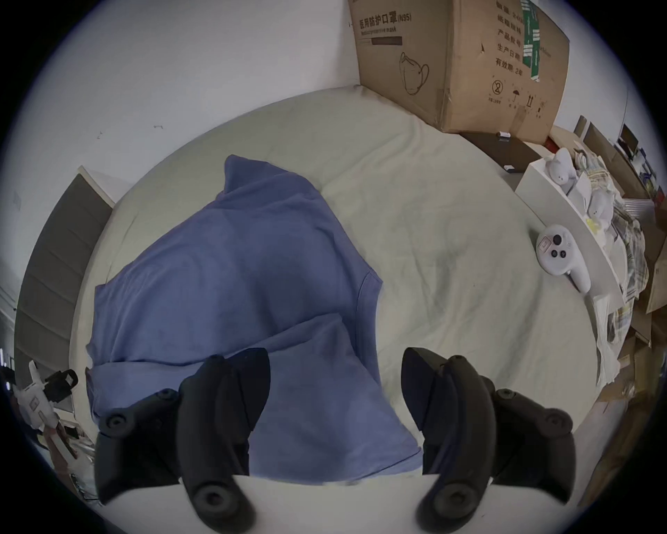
Q: Please report the distance between the lens and the spot at x=304, y=144.
Options: 170 mm | 343 mm
A: 343 mm
Q: 300 mm: is the spot at x=261, y=331 farther than that from the camera?
Options: Yes | No
A: No
Q: Please give distance of the spot at x=388, y=283 from the spot at x=410, y=299.
A: 27 mm.
